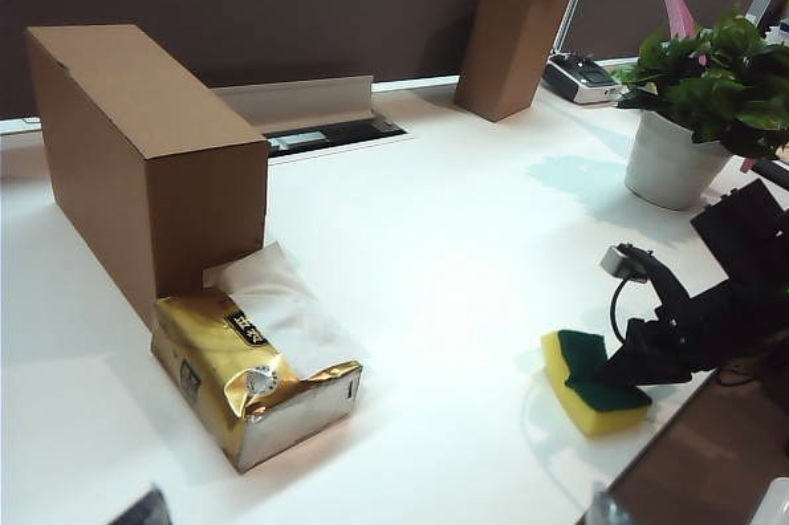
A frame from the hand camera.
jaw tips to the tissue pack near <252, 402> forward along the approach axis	25 centimetres.
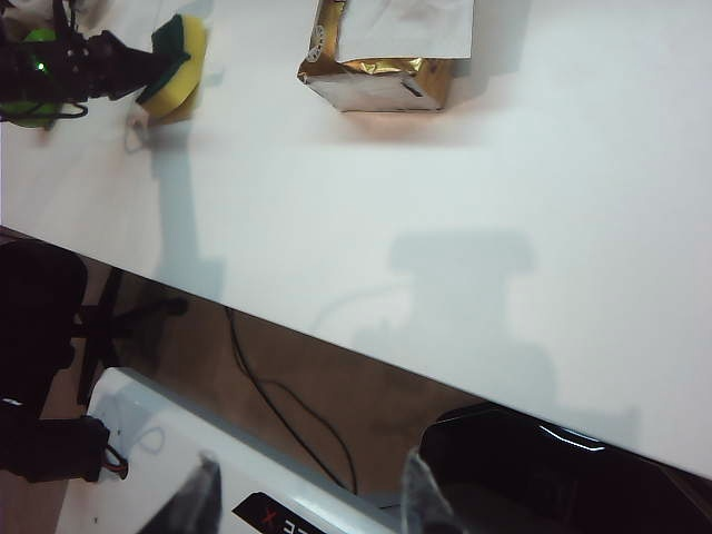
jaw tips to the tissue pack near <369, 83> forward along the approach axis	29 centimetres.
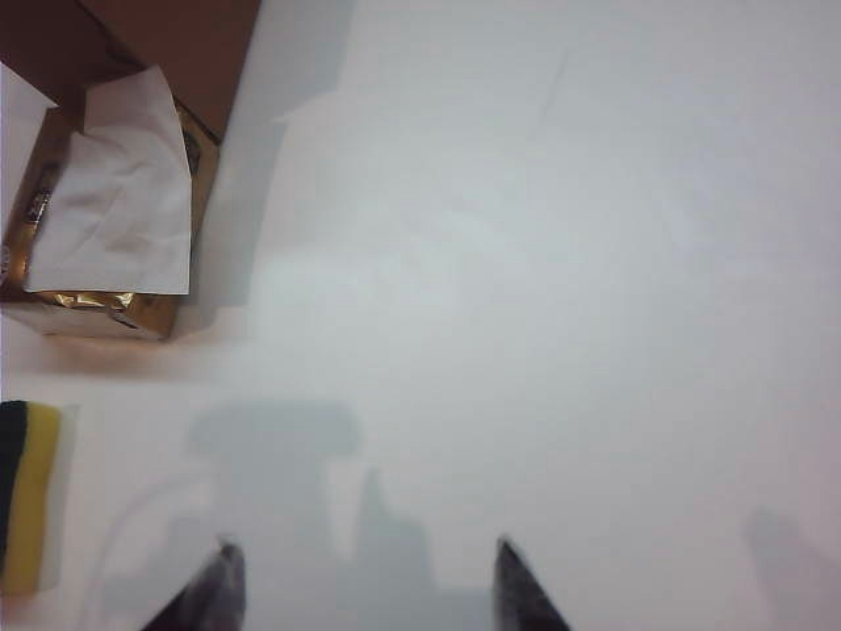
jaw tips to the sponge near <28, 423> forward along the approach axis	19 centimetres.
